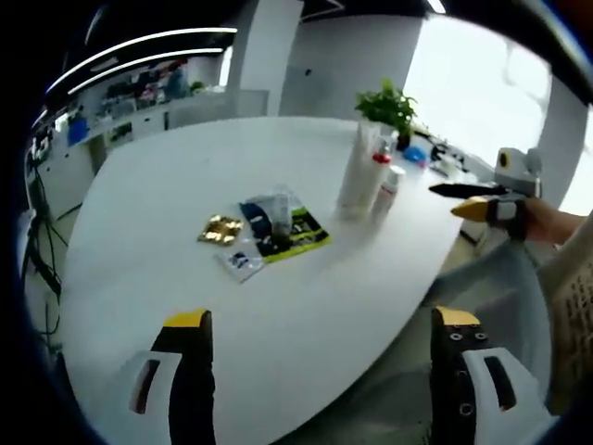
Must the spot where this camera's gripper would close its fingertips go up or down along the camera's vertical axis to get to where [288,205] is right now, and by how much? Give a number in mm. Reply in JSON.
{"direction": "up", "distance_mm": 88}

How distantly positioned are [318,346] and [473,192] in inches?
12.31

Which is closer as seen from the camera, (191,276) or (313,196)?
(191,276)

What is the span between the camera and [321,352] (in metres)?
0.184

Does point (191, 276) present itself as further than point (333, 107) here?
No

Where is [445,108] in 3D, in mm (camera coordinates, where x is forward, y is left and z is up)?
(1535, -1450, 1345)

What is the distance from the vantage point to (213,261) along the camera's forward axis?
0.803 ft

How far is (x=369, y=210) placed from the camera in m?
0.398

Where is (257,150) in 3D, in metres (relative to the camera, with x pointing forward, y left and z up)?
(0.569, 0.184, 0.245)

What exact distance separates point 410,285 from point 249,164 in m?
0.465

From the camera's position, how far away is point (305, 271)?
26.7 cm

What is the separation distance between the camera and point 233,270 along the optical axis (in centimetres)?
24.1

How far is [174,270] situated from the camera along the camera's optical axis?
0.216 meters

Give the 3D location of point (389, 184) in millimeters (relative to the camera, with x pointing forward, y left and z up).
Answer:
(317, -128, 76)

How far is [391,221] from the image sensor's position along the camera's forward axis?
15.91 inches

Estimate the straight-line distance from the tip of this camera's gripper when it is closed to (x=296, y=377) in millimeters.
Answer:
108

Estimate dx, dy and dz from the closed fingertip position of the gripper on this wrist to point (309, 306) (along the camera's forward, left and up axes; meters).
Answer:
(0.103, 0.005, -0.044)

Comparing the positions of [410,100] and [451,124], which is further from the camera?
[451,124]

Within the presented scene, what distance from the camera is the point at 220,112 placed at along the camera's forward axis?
3.245 feet

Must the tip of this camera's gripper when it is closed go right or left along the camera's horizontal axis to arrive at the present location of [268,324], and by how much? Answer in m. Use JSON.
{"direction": "left", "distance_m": 0.051}

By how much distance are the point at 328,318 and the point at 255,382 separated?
0.377ft

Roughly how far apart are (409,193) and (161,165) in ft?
2.434

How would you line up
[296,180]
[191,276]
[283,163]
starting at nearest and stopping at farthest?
1. [191,276]
2. [296,180]
3. [283,163]

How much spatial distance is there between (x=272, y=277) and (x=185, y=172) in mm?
375

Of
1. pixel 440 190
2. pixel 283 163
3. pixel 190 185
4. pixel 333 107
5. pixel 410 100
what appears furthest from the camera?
pixel 333 107

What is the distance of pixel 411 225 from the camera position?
0.407 m

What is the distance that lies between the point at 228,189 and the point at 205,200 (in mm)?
59
